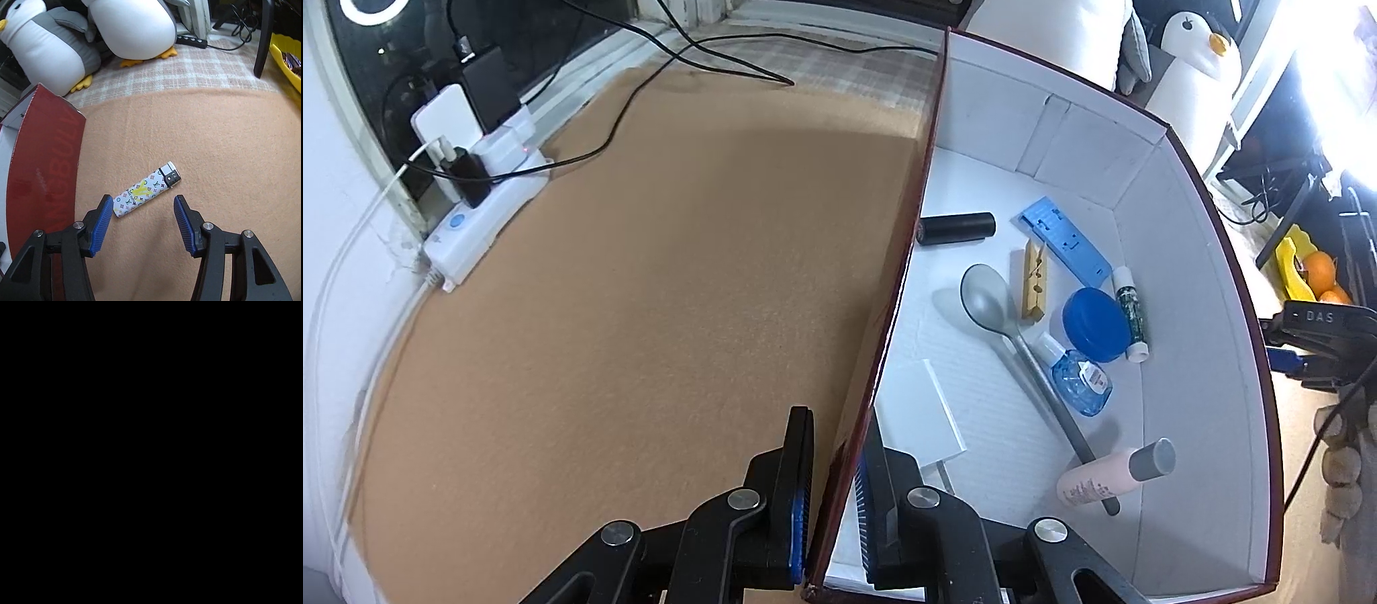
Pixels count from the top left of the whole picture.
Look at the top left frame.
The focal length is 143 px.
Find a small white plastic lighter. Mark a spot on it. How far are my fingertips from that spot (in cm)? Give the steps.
Where the fingertips would meet: pixel (144, 200), depth ≈ 12.9 cm
Small white plastic lighter: pixel (146, 191), depth ≈ 14.3 cm
Ahead = object depth - fingertip depth = 14.3 - 12.9 = 1.4 cm
Right of the fingertips ≈ 0.2 cm
Down from the fingertips ≈ -0.6 cm
Total distance = sqrt(ahead^2 + right^2 + down^2) = sqrt(1.4^2 + 0.2^2 + (-0.6)^2) = 1.5 cm
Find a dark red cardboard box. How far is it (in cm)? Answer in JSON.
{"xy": [45, 162], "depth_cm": 13.6}
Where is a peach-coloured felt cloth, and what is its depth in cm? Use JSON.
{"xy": [212, 139], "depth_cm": 14.4}
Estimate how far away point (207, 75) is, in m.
0.166
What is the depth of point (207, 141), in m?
0.145
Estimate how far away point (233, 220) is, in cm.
11.6
